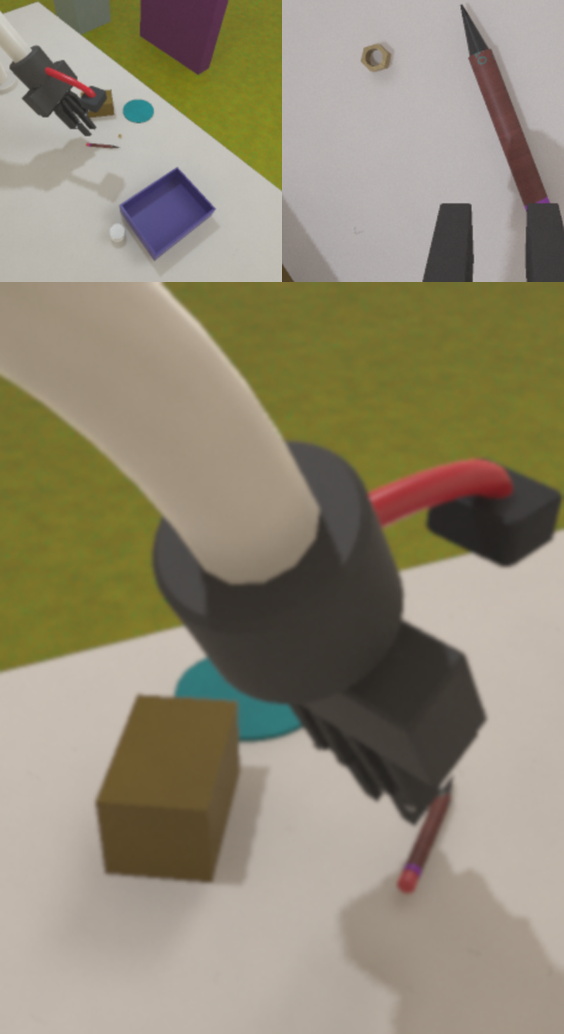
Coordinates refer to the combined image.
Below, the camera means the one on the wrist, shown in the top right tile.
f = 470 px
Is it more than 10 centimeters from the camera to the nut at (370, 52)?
Yep
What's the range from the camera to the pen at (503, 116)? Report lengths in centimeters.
16.8 centimeters
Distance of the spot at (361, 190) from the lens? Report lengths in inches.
7.6 inches
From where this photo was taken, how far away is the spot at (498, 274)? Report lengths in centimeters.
18.3 centimeters
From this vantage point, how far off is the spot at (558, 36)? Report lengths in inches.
6.7 inches
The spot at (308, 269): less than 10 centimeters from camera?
Nope
